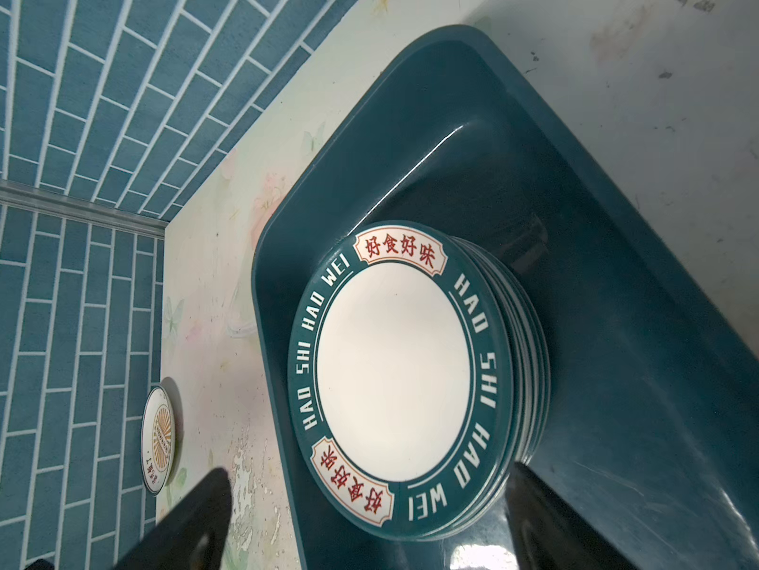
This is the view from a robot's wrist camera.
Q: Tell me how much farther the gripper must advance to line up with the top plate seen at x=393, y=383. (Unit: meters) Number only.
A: 0.106
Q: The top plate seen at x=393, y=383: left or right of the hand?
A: right
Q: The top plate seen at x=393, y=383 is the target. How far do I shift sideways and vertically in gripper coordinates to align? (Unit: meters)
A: right: 0.022 / down: 0.057
